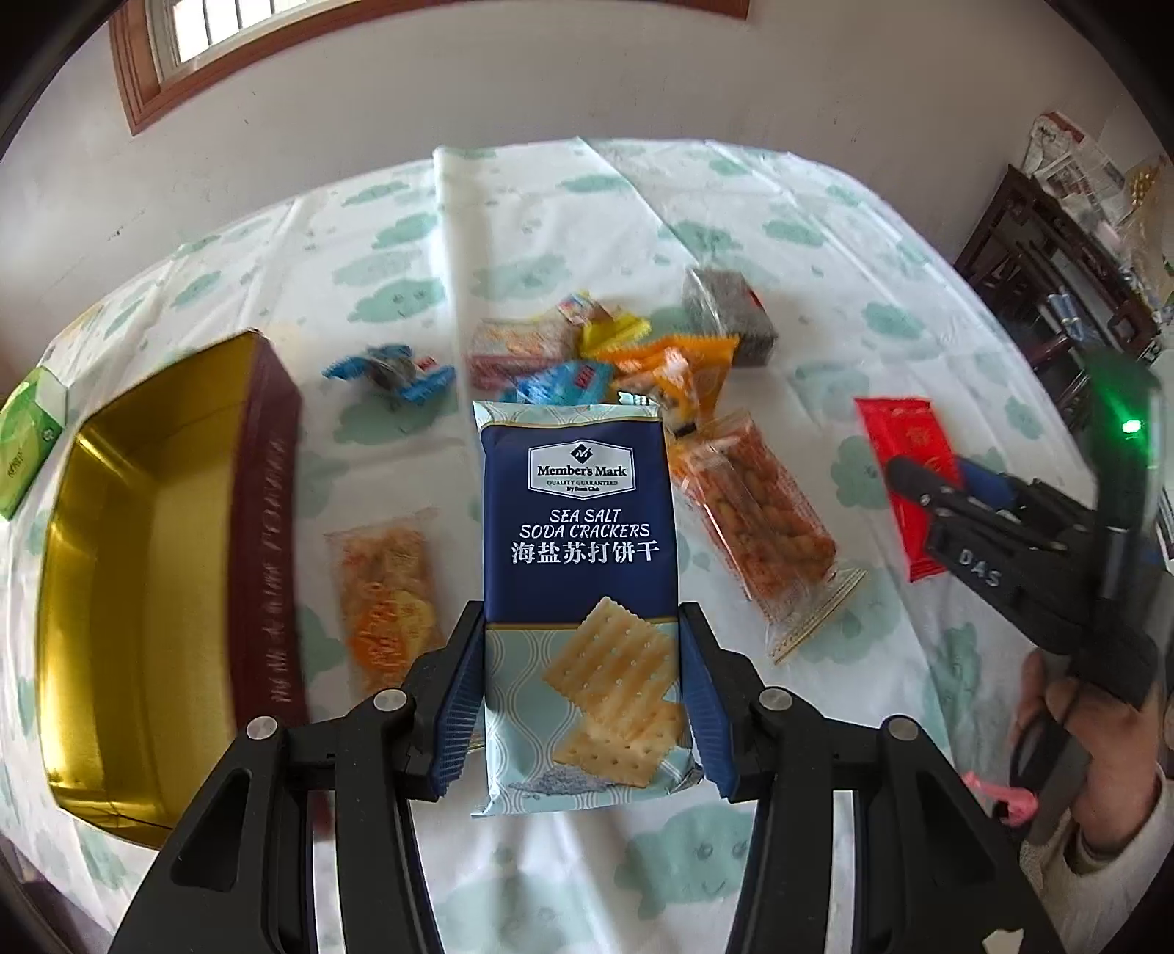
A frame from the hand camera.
For my lab report, what is the width of the cracker pack at (585, 713)? (in inches) A rough figure will do. -> About 2 in across.
In this image, which is closer: the cracker pack at (585, 713) or the red packet? -> The cracker pack sits closer.
